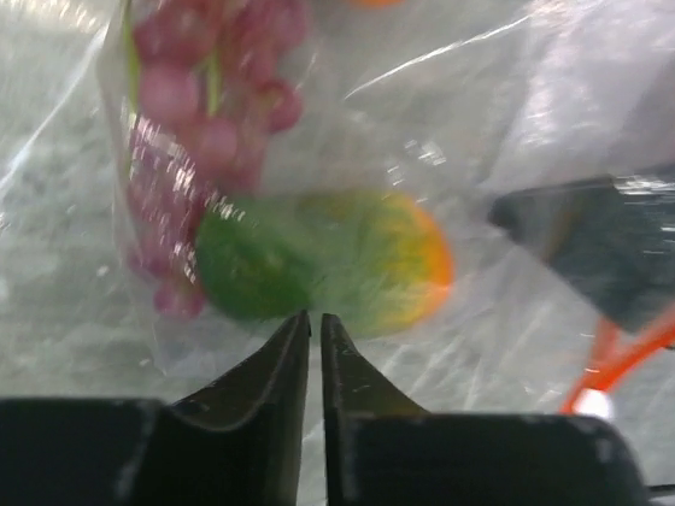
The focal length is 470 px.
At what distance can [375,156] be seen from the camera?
22.4 cm

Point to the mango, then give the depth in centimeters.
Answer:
(323, 259), 18.2 centimeters

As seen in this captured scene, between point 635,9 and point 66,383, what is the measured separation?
35.6 cm

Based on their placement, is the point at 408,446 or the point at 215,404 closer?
the point at 408,446

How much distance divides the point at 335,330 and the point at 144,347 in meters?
0.112

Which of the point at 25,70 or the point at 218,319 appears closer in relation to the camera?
the point at 25,70

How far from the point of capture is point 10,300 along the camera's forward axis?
6.71 inches

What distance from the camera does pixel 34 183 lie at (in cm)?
16.4

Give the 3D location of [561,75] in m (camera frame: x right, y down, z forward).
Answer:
(0.125, -0.099, 0.265)

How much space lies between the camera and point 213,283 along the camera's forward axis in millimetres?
179

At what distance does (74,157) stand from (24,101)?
0.073 ft

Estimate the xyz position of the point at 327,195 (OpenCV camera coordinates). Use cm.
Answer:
(-0.5, -2.5, 20.8)

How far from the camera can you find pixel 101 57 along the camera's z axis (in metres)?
0.164

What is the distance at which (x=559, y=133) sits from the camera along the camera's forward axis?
0.909ft

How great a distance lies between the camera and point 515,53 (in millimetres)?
246

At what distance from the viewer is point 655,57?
0.976ft

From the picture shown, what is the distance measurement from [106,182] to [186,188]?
1.20 inches

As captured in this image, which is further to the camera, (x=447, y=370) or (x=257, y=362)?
(x=447, y=370)
